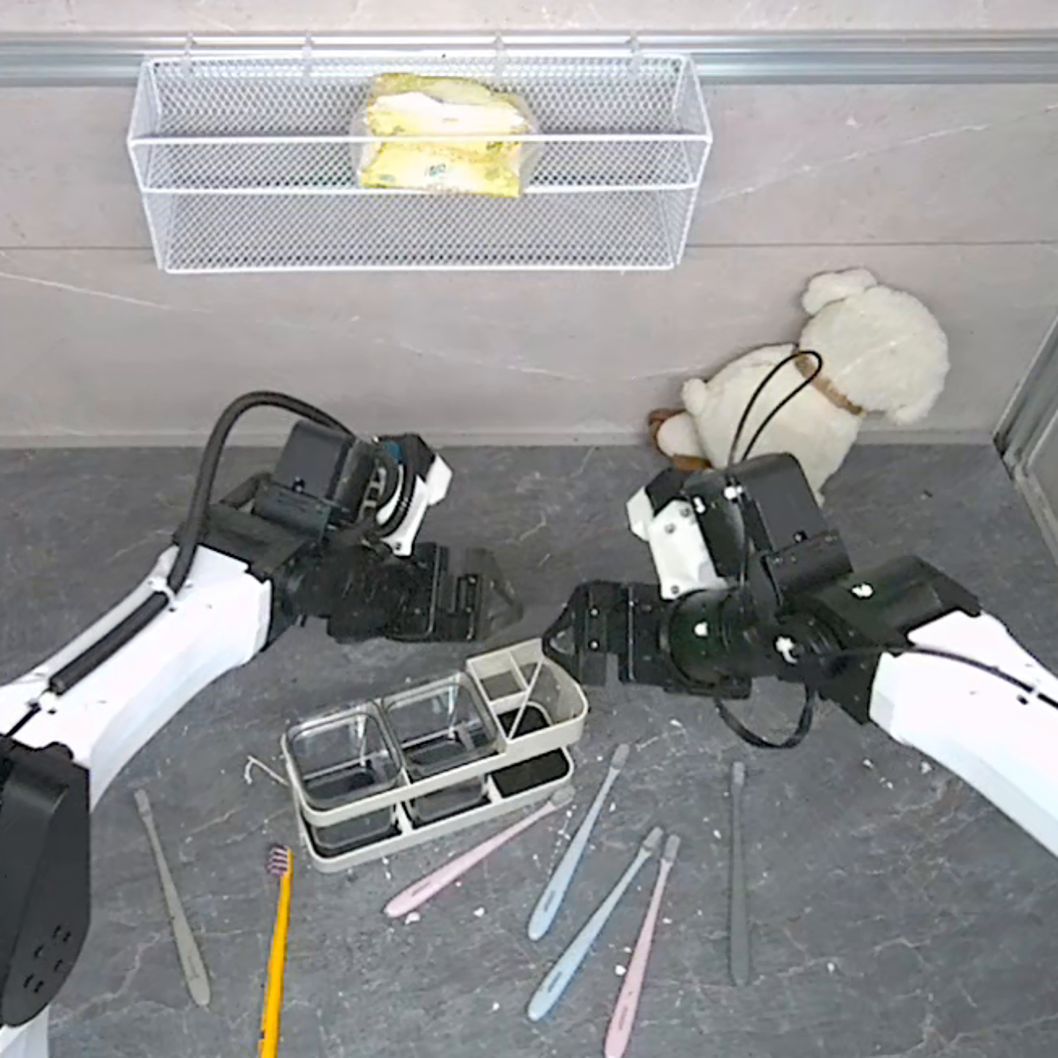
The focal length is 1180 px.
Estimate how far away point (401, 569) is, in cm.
80.6
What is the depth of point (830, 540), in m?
0.66
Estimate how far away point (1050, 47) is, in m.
0.94
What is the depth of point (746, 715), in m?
0.74
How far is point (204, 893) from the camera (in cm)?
92.5
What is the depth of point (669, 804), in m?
0.97
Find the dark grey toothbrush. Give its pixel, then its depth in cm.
(741, 919), 90.6 cm
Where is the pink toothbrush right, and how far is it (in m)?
(629, 979), 0.876 m
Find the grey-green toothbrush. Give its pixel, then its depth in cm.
(187, 938), 89.4 cm
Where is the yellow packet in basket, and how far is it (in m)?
(435, 133), 0.891 m
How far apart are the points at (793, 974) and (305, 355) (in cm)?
71.6
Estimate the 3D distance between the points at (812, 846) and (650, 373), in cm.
49.4
